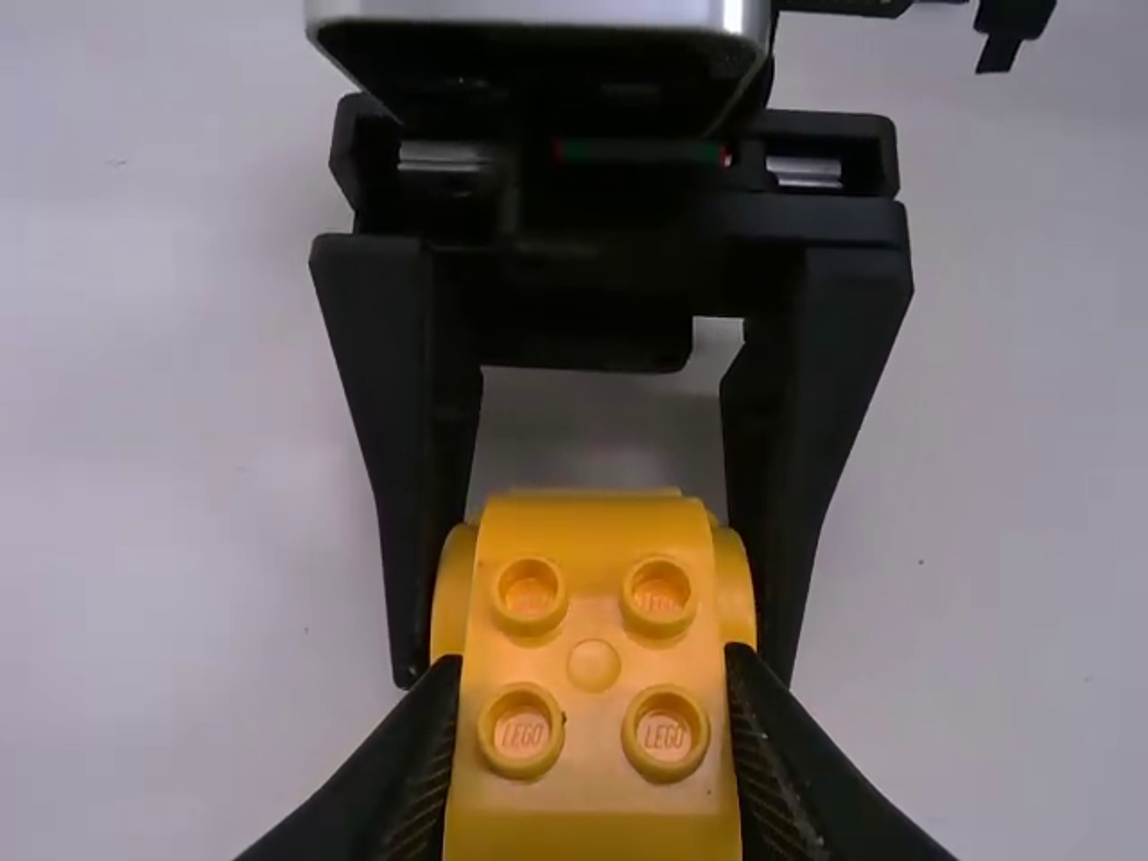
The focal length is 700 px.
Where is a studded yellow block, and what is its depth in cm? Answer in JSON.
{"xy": [587, 608], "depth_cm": 8.7}
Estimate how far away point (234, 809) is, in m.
0.12
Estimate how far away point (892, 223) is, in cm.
11.4
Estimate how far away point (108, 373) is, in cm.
18.5
